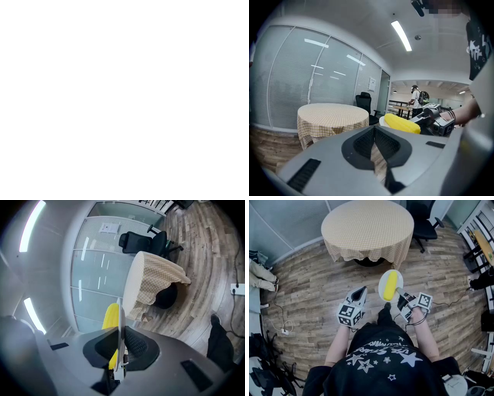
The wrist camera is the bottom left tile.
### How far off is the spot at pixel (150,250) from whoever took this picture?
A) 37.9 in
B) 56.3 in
A) 37.9 in

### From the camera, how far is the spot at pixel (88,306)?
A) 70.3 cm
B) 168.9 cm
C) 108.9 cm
B) 168.9 cm

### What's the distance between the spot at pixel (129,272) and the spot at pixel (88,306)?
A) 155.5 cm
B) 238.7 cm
A) 155.5 cm

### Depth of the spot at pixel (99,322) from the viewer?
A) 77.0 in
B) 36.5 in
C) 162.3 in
A) 77.0 in

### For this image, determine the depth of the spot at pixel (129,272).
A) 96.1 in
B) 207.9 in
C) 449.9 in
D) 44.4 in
D) 44.4 in

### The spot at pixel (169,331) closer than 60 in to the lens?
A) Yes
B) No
A) Yes

